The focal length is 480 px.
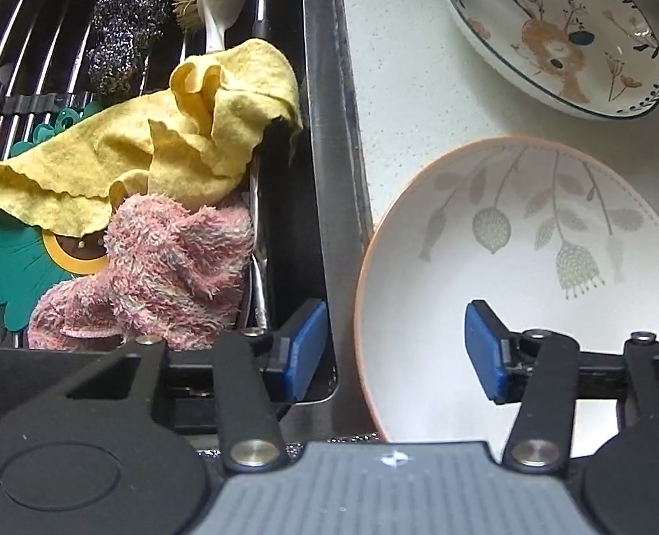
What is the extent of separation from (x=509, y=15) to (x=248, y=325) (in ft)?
0.87

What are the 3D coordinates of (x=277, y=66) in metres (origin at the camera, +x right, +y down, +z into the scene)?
(-0.033, -0.115, 0.261)

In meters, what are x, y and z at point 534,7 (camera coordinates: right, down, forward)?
(0.147, -0.189, 0.290)

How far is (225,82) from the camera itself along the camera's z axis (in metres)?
0.25

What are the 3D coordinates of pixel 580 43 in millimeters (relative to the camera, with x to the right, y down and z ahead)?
(182, -161, 287)

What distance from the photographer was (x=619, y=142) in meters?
0.28

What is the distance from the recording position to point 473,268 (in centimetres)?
23.0

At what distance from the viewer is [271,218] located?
26.0 cm

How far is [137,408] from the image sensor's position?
2.93 inches

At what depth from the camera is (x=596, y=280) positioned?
0.23 metres

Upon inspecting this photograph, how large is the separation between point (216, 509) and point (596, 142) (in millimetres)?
308

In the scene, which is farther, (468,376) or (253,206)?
(253,206)

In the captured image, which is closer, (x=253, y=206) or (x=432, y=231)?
(x=432, y=231)

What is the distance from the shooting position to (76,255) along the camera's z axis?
0.920 feet

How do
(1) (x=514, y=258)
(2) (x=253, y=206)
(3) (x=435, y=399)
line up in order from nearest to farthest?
(3) (x=435, y=399)
(1) (x=514, y=258)
(2) (x=253, y=206)

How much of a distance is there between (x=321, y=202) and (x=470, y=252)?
0.255ft

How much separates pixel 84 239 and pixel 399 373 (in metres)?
0.22

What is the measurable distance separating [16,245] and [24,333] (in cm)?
5.8

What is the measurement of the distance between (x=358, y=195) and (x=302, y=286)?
2.08 inches

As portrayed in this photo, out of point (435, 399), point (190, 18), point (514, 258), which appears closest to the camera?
point (435, 399)

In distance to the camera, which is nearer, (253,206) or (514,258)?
(514,258)

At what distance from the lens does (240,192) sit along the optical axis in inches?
11.13

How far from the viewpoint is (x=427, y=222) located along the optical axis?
0.21 m
